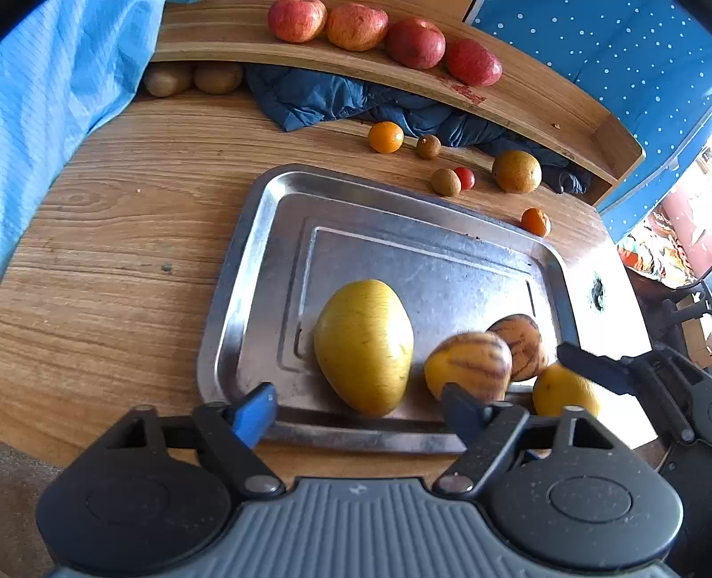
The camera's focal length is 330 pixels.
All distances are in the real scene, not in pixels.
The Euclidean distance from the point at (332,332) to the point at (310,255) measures 0.082 m.
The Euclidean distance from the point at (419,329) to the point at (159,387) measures 0.173 m.
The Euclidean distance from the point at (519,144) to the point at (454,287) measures 0.258 m.
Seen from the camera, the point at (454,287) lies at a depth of 0.252 m.
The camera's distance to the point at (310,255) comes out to 0.228 m.
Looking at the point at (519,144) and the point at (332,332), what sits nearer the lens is the point at (332,332).
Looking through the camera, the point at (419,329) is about 0.227 m away.
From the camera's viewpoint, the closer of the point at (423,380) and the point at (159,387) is the point at (159,387).
